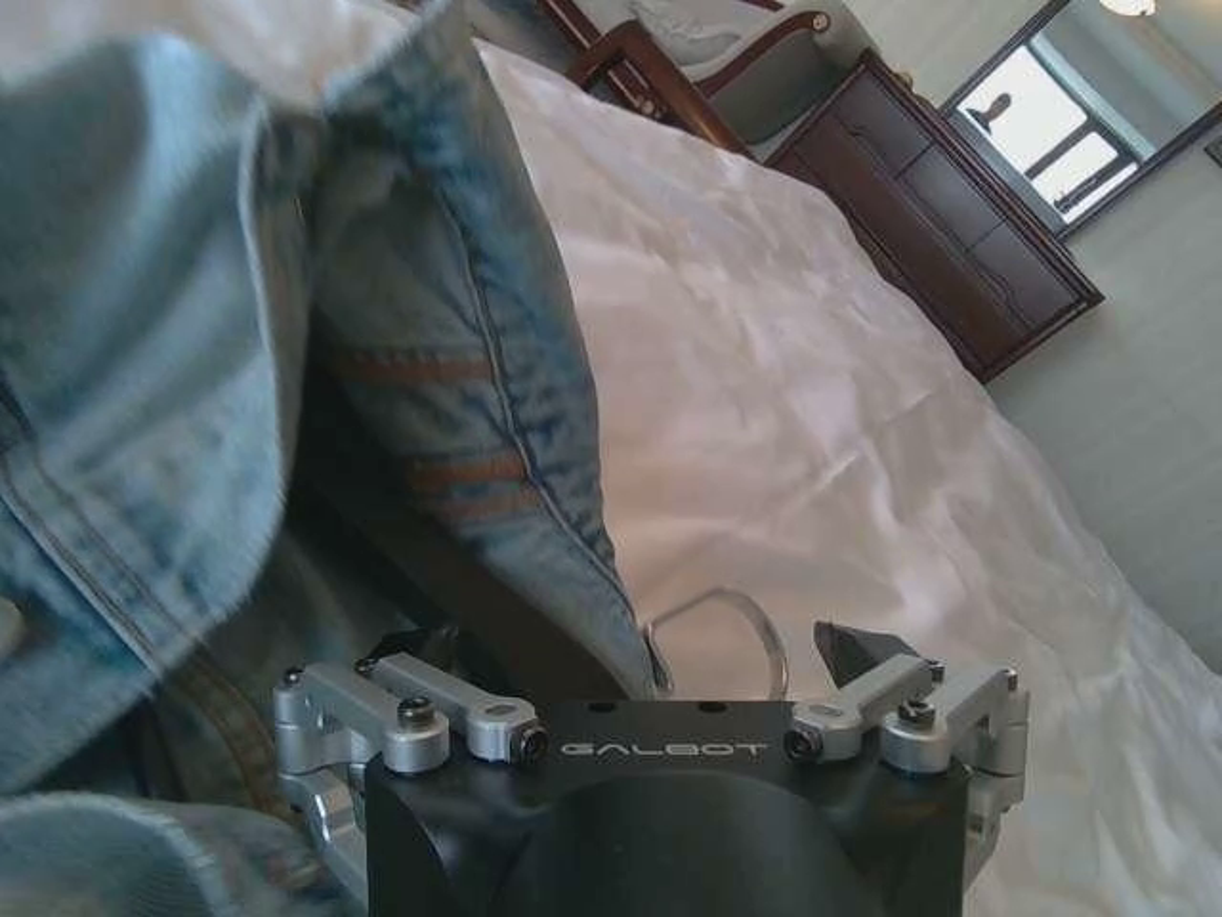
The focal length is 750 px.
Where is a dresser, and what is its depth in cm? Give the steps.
Position in the image: (948, 234)
Endpoints: (821, 106), (1048, 336)
Size in the image = sqrt((1048 - 821)**2 + (336 - 106)**2) = 323 px
Physical size ~ 112.0 cm
Depth = focal length * physical size / size in the image = 750 * 112.0 / 323 = 260.1 cm
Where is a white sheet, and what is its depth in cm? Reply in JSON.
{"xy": [808, 457], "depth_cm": 51.5}
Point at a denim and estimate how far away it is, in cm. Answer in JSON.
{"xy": [197, 224], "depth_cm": 17.4}
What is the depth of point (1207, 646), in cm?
265.7
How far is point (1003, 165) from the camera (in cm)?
273.6
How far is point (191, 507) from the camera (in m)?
0.168
